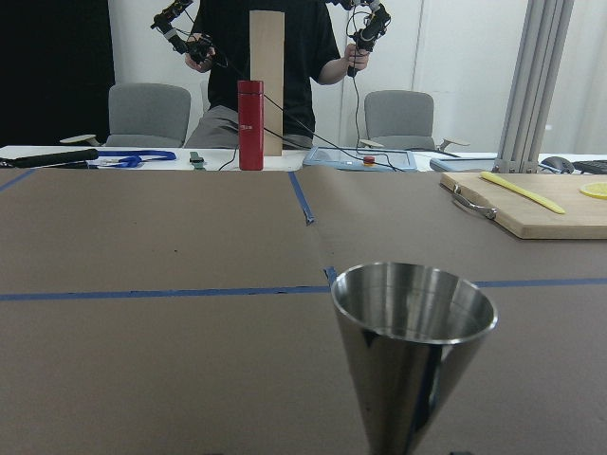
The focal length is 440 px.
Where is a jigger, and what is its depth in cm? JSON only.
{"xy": [413, 321], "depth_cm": 15.1}
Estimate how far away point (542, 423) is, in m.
0.243
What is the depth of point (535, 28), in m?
0.676
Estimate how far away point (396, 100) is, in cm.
242.8
